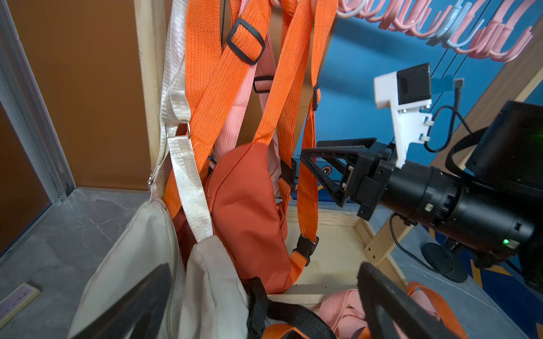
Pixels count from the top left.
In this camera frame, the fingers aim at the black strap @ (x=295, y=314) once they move down.
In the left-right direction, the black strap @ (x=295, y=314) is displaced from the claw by 0.04m right.
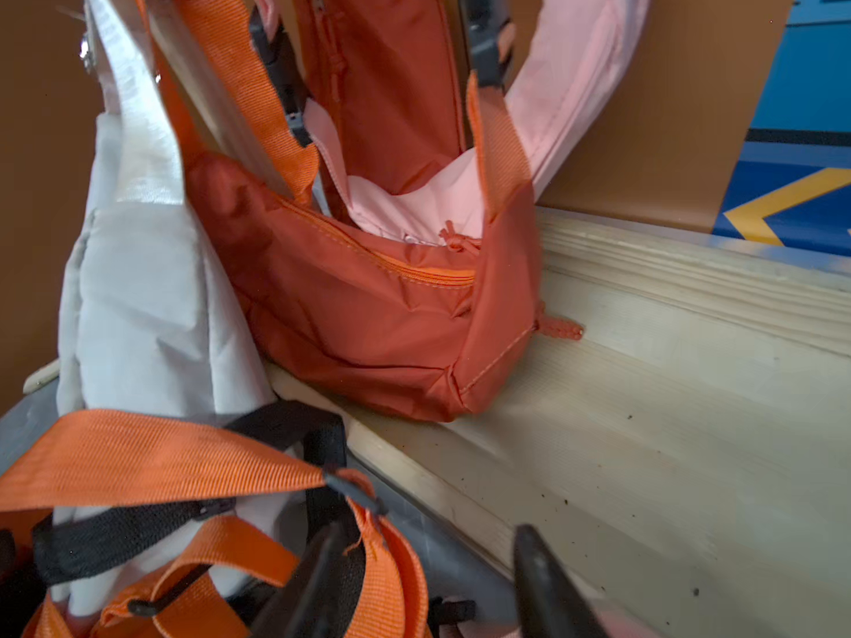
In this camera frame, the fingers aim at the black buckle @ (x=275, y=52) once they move up.
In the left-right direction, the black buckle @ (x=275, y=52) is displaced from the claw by 0.08m left.
